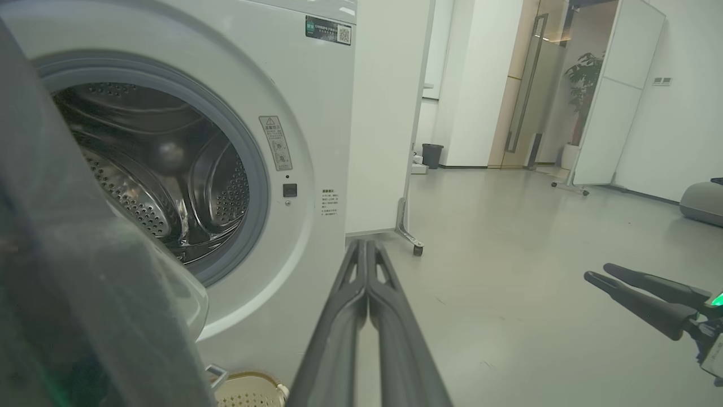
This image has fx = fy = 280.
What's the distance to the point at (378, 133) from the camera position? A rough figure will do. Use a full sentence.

The point at (378, 133) appears at a camera distance of 114 centimeters.

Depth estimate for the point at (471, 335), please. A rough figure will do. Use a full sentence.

In camera coordinates, the point at (471, 335) has a depth of 83 centimeters.

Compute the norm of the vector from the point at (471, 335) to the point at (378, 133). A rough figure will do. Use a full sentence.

Going straight from the point at (471, 335) to the point at (378, 133) covers 82 centimeters.

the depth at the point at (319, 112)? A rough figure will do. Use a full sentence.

From the viewpoint of this photo, the point at (319, 112) is 40 centimeters away.

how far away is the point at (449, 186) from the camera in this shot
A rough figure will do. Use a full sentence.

The point at (449, 186) has a depth from the camera of 263 centimeters.

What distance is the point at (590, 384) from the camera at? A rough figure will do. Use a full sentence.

Along the camera's viewing axis, the point at (590, 384) is 69 centimeters out.

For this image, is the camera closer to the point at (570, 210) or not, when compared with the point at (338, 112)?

no

